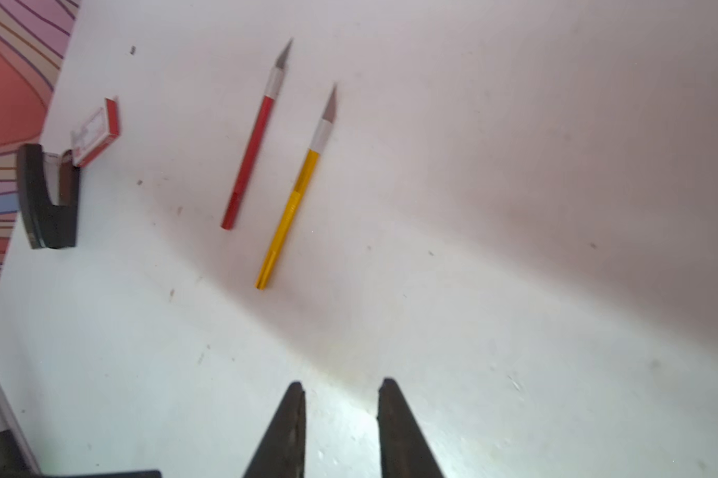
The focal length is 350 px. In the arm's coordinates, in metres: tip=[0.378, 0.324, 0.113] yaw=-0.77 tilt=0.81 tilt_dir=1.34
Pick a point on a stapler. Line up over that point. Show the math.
Stapler: pixel (45, 197)
Where the gripper would land: (437, 343)
Gap right in the image ≈ -0.377 m
Gap up in the image ≈ 0.102 m
Image right, in the arm's axes = (cos(yaw), sin(yaw)) = (cos(-0.77), sin(-0.77)) = (0.718, -0.696)
Image up, in the arm's axes = (-sin(yaw), cos(yaw)) = (0.696, 0.718)
Move = gap right × image right + gap up × image up = -0.377 × (0.718, -0.696) + 0.102 × (0.696, 0.718) = (-0.200, 0.336) m
Target = tip + move = (0.378, 0.324) + (-0.200, 0.336) = (0.178, 0.660) m
Distance to move = √((-0.200)² + 0.336²) = 0.391 m
Lined up already (within 0.02 m)? 0.391 ≥ 0.02, so no
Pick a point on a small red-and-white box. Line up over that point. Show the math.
Small red-and-white box: pixel (95, 133)
Where the gripper would land: (437, 343)
Gap right in the image ≈ -0.334 m
Gap up in the image ≈ 0.162 m
Image right, in the arm's axes = (cos(yaw), sin(yaw)) = (cos(-0.77), sin(-0.77)) = (0.718, -0.696)
Image up, in the arm's axes = (-sin(yaw), cos(yaw)) = (0.696, 0.718)
Move = gap right × image right + gap up × image up = -0.334 × (0.718, -0.696) + 0.162 × (0.696, 0.718) = (-0.127, 0.349) m
Target = tip + move = (0.378, 0.324) + (-0.127, 0.349) = (0.251, 0.673) m
Distance to move = √((-0.127)² + 0.349²) = 0.371 m
Lined up already (within 0.02 m)? 0.371 ≥ 0.02, so no
